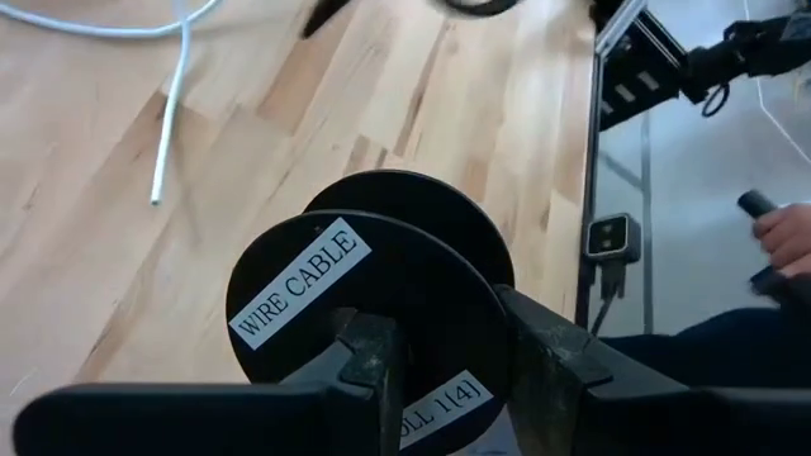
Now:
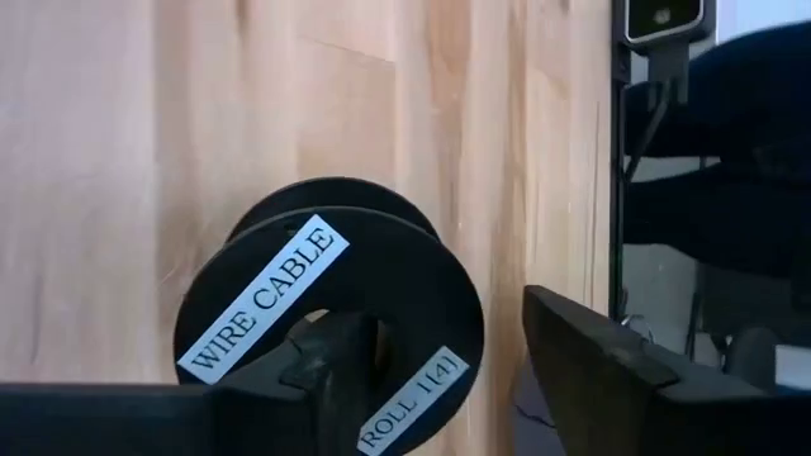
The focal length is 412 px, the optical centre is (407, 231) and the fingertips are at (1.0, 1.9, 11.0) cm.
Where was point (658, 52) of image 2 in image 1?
[607, 265]
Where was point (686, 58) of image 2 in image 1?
[623, 271]
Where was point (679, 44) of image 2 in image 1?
[618, 262]
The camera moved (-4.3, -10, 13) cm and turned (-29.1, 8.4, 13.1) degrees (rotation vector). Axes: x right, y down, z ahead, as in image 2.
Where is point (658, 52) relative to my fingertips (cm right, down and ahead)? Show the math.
Same point in image 1: (607, 265)
Lens distortion: small
Corrected for the turn = (607, 265) rotated by (29.1, -8.4, -13.1) degrees = (532, 6)
Shift in x = 532 − 658 = -126 px
Pixels from centre = 532 − 407 = 125 px
Depth = (focal length × move right − pixels from centre × move ahead) ÷ shift = (412 × (-4.3) − 125 × 13) ÷ (-126) = (-1771.6 − 1625) ÷ (-126) = -3396.6 ÷ (-126) = 27.0 cm
Right of the camera ≈ 16.7 cm
Down from the camera ≈ -11.9 cm
Offset = (right, down, depth) − fingertips = (16.7, -11.9, 27.0) − (1.0, 1.9, 11.0) = (15.7, -13.8, 16.0) cm
Would the fingertips close on that exact spot? no
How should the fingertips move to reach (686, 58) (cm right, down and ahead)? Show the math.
Same point in image 1: (623, 271)
Lens distortion: small
Corrected for the turn = (623, 271) rotated by (29.1, -8.4, -13.1) degrees = (548, 9)
Shift in x = 548 − 686 = -138 px
Pixels from centre = 548 − 407 = 141 px
Depth = (focal length × move right − pixels from centre × move ahead) ÷ shift = (412 × (-4.3) − 141 × 13) ÷ (-138) = (-1771.6 − 1833) ÷ (-138) = -3604.6 ÷ (-138) = 26.1 cm
Right of the camera ≈ 17.9 cm
Down from the camera ≈ -11.1 cm
Offset = (right, down, depth) − fingertips = (17.9, -11.1, 26.1) − (1.0, 1.9, 11.0) = (16.9, -13.0, 15.1) cm
Would the fingertips close on that exact spot? no
